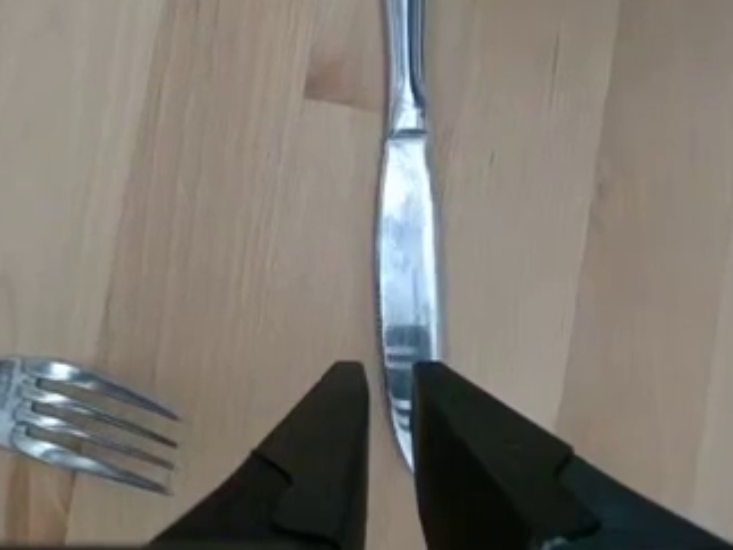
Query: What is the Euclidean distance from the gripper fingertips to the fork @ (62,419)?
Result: 13.4 cm.
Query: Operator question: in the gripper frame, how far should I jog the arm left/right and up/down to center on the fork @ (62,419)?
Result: 8.5 cm to the left, 5.6 cm down.
